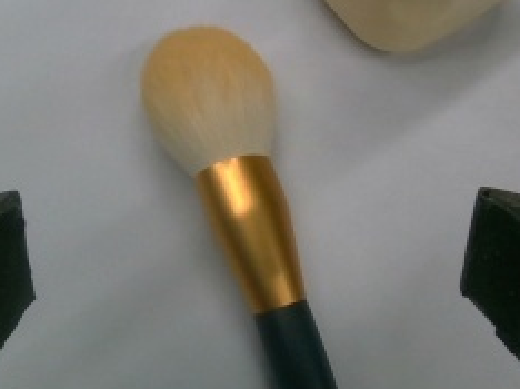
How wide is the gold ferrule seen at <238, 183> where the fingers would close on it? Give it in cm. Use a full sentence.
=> The gold ferrule seen at <238, 183> has a width of 2.2 cm.
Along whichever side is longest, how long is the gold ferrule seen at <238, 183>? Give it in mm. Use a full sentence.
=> The actual length of the gold ferrule seen at <238, 183> is close to 45 mm.
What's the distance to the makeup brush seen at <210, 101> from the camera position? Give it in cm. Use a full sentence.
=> Seen from the camera, the makeup brush seen at <210, 101> lies at a depth of 14.4 cm.
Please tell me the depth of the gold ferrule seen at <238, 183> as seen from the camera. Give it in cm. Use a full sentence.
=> The gold ferrule seen at <238, 183> is at a depth of 14.3 cm.
